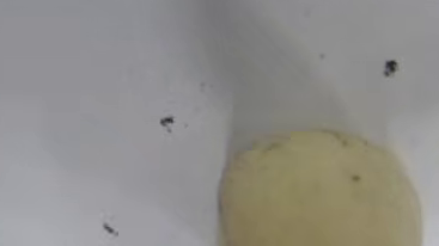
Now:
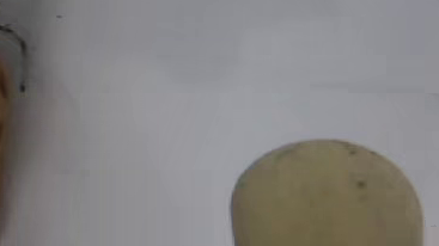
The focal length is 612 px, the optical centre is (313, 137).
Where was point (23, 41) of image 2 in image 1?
out of view
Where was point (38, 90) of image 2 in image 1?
out of view
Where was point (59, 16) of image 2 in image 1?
out of view
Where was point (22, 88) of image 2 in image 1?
out of view
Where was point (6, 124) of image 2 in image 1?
out of view
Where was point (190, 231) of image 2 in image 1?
out of view
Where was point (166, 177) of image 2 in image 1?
out of view
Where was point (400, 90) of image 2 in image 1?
out of view
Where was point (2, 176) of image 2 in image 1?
out of view
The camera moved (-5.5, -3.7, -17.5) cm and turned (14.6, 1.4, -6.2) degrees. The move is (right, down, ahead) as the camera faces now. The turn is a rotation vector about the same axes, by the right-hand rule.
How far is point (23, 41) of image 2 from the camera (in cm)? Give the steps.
In image 1: out of view, so can't triangulate
Estimated depth ≈ 31.7 cm
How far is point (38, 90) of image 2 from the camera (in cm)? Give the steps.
In image 1: out of view, so can't triangulate
Estimated depth ≈ 31.7 cm
